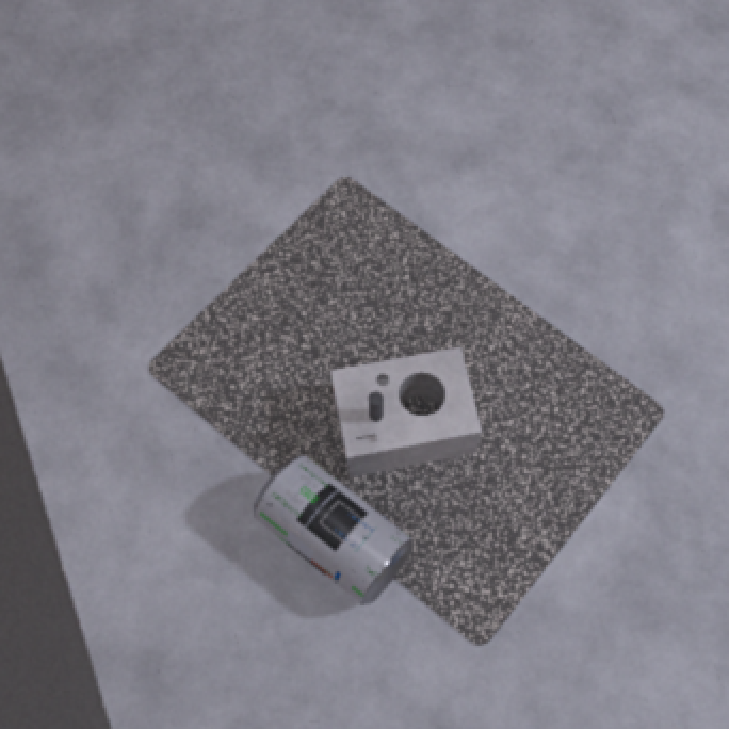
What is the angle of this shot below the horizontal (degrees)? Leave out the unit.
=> 67
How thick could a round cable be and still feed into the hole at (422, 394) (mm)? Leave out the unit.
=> 40
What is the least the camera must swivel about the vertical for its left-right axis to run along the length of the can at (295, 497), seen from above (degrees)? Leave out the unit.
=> 39
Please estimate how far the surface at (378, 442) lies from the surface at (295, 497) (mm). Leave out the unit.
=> 82
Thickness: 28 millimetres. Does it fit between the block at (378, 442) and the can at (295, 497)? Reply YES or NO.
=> NO.
